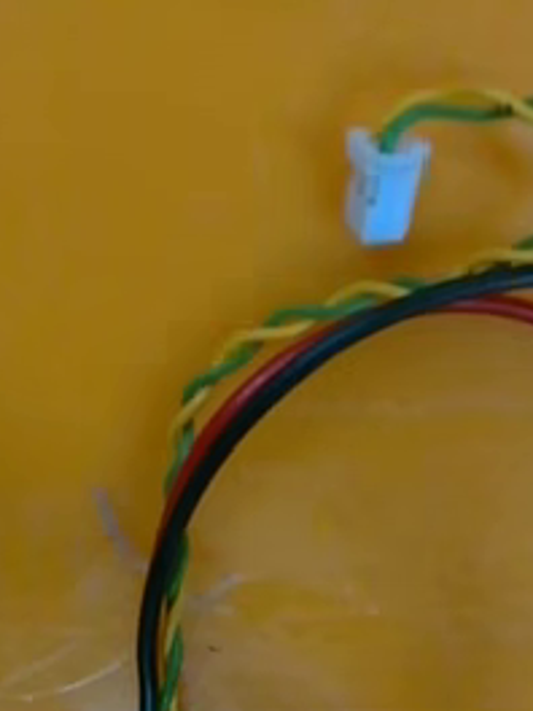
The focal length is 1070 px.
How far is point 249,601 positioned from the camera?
10.2 cm

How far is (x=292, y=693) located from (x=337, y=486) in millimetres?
23

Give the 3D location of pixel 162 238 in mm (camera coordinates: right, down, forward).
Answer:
(-9, -10, 90)

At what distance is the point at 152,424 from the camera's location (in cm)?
9.5

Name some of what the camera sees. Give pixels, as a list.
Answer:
- cables (170, 580)

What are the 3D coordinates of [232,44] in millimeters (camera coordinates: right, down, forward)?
(-3, -25, 85)

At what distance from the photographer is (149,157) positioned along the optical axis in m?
0.09

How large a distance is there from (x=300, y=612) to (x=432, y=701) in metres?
0.02

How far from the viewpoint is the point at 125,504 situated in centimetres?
9.8

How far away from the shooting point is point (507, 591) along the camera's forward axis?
0.10m

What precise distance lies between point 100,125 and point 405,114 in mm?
25

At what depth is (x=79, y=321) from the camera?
0.301ft

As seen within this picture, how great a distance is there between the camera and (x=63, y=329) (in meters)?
0.09

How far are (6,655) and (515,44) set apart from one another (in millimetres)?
72

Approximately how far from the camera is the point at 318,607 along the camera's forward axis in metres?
0.10
